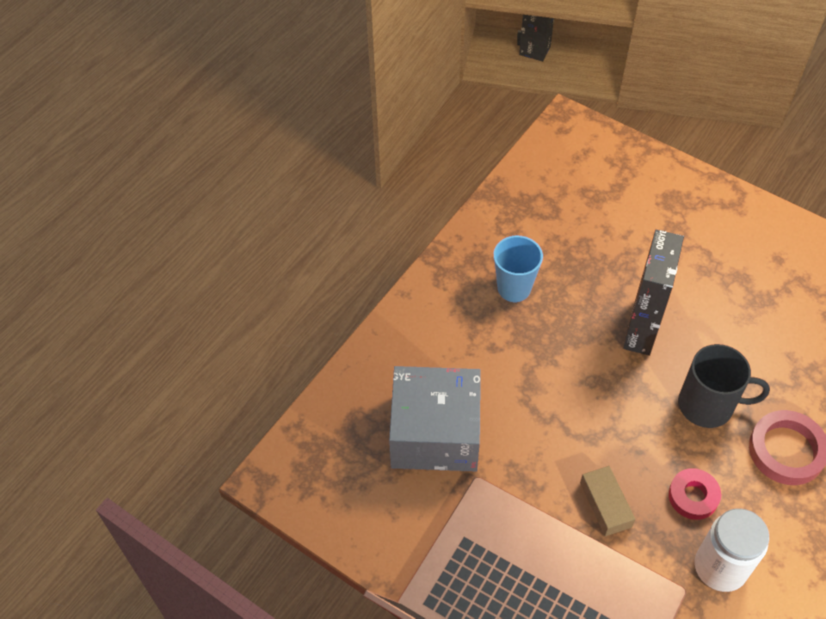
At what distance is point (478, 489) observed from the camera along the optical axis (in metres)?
1.528

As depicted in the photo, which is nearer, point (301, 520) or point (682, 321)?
point (301, 520)

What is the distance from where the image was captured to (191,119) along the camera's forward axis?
2955 millimetres

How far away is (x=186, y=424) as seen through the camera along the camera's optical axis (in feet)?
7.987

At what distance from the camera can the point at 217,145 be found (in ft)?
9.520

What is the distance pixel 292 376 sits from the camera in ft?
8.202

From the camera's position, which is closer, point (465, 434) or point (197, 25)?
point (465, 434)

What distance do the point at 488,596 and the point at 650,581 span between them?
0.219m

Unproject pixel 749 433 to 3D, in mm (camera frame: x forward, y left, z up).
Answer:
(1586, -496, -183)

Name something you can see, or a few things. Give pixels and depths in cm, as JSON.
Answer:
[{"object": "box", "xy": [653, 291], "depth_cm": 152.9}, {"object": "cup", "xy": [516, 261], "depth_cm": 172.1}]

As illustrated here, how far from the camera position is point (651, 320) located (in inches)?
62.40

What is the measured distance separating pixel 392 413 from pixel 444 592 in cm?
25.4

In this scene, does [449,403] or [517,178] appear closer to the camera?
[449,403]

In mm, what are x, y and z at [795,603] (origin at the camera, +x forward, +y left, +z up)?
(1445, -513, -394)

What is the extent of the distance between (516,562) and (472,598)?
0.079 metres

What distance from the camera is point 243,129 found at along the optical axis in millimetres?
2934

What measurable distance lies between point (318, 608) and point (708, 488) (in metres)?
0.979

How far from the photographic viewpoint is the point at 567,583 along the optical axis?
4.762 ft
